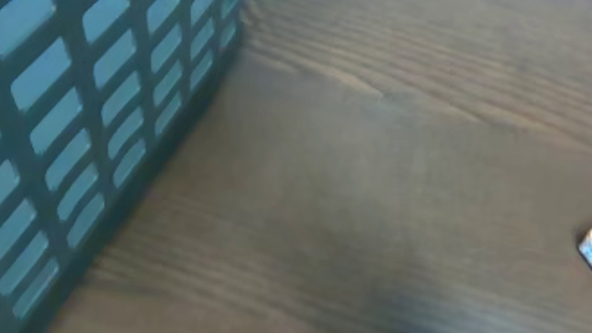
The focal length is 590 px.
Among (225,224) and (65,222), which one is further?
(225,224)

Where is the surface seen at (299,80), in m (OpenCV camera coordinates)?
(0.004, -0.058, 0.407)

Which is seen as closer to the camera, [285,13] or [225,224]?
[225,224]

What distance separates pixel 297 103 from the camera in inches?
15.54

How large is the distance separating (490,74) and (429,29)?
0.060 meters

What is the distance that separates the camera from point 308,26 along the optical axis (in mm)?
441

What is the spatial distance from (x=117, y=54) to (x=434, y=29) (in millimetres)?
273

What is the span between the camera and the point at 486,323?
30.4 cm

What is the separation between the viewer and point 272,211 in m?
0.343

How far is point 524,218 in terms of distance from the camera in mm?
346

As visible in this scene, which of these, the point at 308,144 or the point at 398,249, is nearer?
the point at 398,249

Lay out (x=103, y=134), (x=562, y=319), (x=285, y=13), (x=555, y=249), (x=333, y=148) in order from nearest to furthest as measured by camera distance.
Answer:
(x=103, y=134)
(x=562, y=319)
(x=555, y=249)
(x=333, y=148)
(x=285, y=13)

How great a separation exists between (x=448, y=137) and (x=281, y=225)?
0.427 ft

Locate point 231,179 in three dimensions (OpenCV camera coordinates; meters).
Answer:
(-0.036, 0.008, 0.356)

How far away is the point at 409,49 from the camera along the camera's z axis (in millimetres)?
433

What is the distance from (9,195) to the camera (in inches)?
8.59

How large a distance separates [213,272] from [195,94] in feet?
0.336

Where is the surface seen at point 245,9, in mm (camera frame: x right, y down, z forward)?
(-33, -112, 447)

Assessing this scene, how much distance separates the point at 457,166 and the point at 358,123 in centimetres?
7.1

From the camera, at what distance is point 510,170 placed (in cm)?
36.9

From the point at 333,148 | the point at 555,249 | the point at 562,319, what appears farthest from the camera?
the point at 333,148

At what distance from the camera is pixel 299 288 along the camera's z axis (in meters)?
0.314

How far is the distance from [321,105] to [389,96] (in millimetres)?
49
